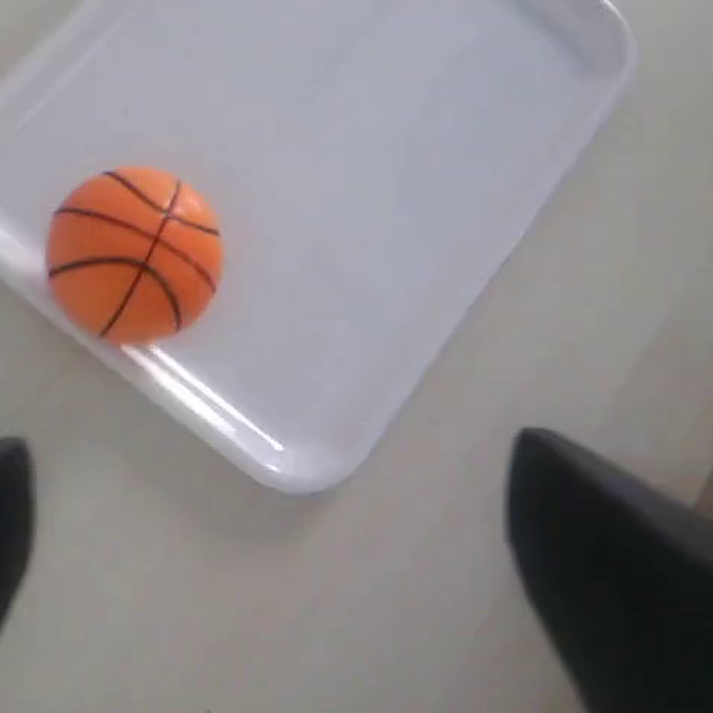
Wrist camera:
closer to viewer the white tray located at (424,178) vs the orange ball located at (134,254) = the orange ball
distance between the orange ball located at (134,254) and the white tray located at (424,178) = 13.6cm
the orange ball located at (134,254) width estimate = 5.8cm
